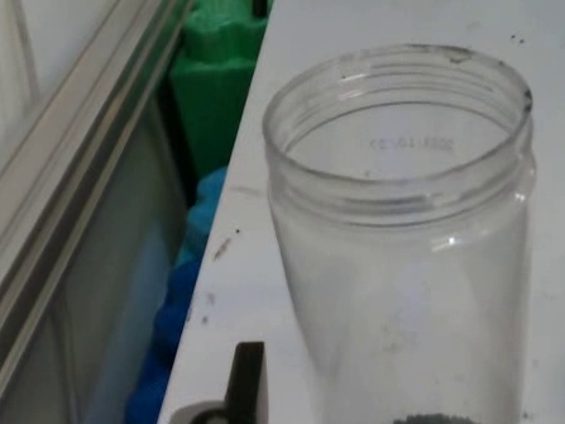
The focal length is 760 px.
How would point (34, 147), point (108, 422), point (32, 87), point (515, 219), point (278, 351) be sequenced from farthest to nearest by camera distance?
point (108, 422) → point (32, 87) → point (34, 147) → point (278, 351) → point (515, 219)

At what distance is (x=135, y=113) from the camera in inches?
27.07

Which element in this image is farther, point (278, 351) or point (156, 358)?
point (156, 358)

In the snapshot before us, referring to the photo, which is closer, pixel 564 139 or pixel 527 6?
pixel 564 139

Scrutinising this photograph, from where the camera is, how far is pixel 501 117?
0.183m

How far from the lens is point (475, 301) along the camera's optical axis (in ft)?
0.588

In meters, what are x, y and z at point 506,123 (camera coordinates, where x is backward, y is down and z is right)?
(-0.180, -0.021, 0.052)

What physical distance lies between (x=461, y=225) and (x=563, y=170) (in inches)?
11.89

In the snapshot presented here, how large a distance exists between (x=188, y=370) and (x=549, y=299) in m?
0.175

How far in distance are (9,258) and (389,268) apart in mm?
356

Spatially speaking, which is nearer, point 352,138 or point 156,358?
point 352,138

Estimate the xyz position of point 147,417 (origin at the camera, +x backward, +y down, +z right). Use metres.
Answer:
(-0.594, 0.160, -0.105)

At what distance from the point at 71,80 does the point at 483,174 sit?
1.817 ft

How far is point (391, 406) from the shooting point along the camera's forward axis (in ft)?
0.641

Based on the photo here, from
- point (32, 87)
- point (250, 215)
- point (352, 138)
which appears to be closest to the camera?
point (352, 138)

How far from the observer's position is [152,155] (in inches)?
37.02

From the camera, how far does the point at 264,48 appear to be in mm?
623

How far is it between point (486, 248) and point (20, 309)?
364 millimetres

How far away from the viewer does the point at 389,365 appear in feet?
0.609

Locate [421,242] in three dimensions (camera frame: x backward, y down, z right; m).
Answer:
(-0.163, 0.007, 0.030)

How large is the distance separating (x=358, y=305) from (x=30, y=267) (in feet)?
1.158

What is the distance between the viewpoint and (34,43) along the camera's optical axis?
67.0 cm

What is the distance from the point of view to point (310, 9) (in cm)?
66.8
